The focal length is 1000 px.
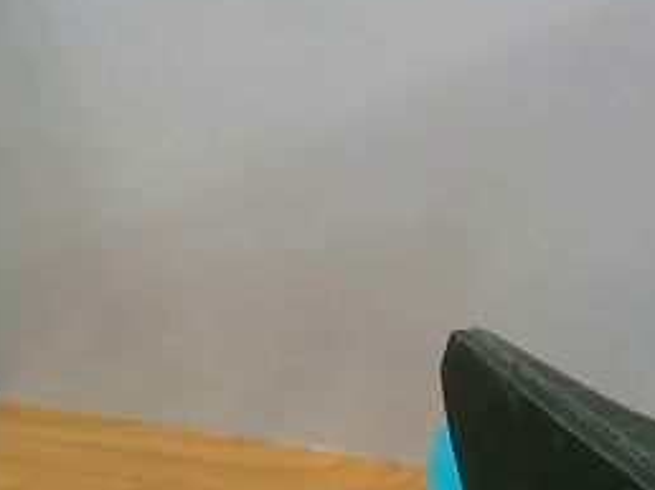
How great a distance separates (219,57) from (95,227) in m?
0.14

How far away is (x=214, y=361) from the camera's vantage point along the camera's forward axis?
0.73m

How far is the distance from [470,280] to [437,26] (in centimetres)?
20.5

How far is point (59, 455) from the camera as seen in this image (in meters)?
0.69

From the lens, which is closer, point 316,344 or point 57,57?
point 57,57

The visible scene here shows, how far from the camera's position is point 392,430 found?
0.82m

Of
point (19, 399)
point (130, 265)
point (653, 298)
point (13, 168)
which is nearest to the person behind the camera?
point (13, 168)

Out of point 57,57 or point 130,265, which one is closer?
point 57,57

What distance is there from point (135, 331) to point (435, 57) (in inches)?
11.01

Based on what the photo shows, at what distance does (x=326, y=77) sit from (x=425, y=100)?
67 mm

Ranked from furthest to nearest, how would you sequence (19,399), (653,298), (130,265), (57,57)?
(653,298) → (19,399) → (130,265) → (57,57)

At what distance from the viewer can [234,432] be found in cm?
78.3

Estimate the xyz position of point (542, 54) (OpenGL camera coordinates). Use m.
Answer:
(0.129, 0.117, -0.635)

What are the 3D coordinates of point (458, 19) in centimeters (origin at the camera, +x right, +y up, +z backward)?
(7.6, 13.5, -60.7)

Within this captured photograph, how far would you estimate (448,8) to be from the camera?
1.976ft

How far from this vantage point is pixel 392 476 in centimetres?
82.4

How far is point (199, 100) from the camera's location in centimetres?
60.2

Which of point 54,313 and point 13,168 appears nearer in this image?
point 13,168

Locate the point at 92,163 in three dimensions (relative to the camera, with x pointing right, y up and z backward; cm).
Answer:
(-14.8, 5.1, -61.3)

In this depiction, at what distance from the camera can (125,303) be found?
0.69 meters

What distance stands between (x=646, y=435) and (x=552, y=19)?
54.7 cm

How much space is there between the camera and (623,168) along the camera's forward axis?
703 mm

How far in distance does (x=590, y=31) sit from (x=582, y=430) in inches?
22.07
